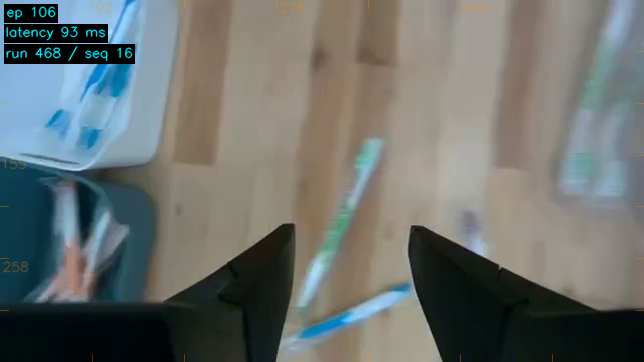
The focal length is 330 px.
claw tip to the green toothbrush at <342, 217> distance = 20.3 cm
